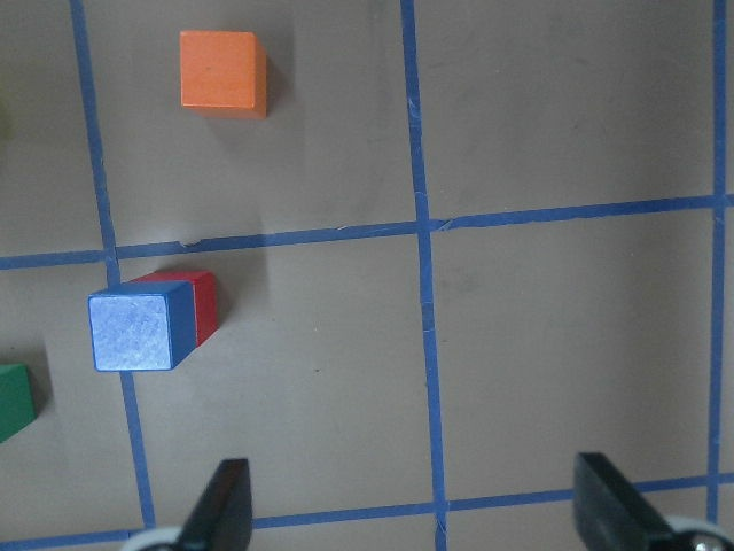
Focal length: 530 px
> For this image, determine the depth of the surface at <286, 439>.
It's 44.0 cm away.
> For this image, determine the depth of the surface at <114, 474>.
It's 44.0 cm away.
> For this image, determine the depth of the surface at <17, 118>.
It's 39.8 cm away.
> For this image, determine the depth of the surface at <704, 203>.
It's 42.0 cm away.
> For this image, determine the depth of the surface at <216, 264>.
It's 41.8 cm away.
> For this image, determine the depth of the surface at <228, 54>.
It's 34.9 cm away.
